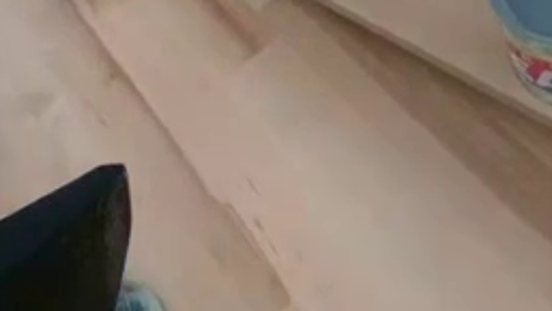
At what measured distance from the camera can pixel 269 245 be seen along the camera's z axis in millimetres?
385

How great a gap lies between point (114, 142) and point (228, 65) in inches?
3.55

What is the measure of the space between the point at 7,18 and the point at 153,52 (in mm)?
162

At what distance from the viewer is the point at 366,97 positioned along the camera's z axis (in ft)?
1.296

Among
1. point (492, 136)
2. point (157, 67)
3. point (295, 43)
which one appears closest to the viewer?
point (492, 136)

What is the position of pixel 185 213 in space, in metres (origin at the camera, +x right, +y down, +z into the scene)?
(-0.052, 0.033, 0.415)

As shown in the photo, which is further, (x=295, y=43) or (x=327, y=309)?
(x=295, y=43)

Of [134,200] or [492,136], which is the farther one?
[134,200]

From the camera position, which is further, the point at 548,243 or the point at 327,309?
the point at 327,309

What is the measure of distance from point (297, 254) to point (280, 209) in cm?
2.8

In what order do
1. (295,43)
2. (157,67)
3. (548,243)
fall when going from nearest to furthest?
(548,243) < (295,43) < (157,67)

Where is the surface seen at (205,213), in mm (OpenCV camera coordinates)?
(-40, 32, 410)

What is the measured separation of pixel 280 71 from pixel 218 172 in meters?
0.072

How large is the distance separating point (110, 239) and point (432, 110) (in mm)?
298

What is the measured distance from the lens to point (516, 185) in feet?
1.120

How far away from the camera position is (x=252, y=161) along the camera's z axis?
41.1 cm

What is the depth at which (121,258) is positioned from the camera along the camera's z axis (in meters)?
0.104

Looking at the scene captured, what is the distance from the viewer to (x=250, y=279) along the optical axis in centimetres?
38.2

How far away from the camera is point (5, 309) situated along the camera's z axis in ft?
0.234

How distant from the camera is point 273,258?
381 mm

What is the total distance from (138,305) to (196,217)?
0.060 meters

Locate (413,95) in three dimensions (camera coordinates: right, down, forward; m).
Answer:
(0.076, -0.033, 0.383)

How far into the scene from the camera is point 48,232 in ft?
0.269
